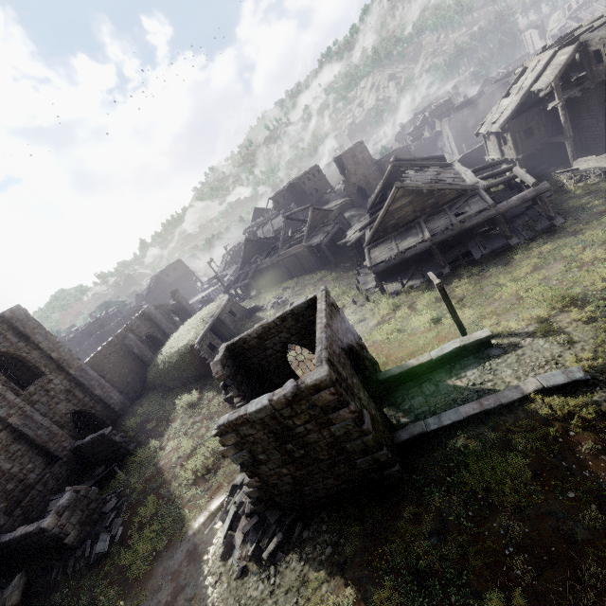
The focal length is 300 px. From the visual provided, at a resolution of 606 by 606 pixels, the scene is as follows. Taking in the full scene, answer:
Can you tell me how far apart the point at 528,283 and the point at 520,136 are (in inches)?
764

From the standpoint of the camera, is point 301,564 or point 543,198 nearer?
point 301,564

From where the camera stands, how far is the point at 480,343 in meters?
12.3

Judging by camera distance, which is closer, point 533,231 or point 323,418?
point 323,418

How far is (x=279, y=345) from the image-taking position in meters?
14.4

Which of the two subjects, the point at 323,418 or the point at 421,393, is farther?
the point at 421,393

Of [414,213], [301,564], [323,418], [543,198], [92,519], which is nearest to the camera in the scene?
[323,418]

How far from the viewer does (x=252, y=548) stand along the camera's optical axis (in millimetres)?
10266

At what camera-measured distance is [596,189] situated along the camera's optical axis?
64.7 ft

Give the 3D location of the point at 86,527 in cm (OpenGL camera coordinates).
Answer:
(-1030, -1071, -1443)

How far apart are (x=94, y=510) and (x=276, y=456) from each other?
1215 cm

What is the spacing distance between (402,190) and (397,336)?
35.9 ft

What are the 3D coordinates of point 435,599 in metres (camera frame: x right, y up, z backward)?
(2.87, -6.46, -6.59)

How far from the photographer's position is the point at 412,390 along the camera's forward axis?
1293cm

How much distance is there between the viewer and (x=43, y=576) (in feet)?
44.8

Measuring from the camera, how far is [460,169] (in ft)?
84.3

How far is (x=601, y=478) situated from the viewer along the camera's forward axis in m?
7.00

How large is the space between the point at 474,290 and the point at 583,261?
15.8ft

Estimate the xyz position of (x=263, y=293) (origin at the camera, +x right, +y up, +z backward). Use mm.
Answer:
(-5123, 1296, -39500)

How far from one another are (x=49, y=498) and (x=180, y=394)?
8.89 meters

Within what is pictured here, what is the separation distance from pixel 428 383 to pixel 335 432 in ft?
19.1

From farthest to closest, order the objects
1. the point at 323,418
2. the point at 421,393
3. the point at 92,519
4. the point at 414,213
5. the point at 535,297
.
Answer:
the point at 414,213 → the point at 92,519 → the point at 535,297 → the point at 421,393 → the point at 323,418

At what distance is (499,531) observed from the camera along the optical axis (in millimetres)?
6961
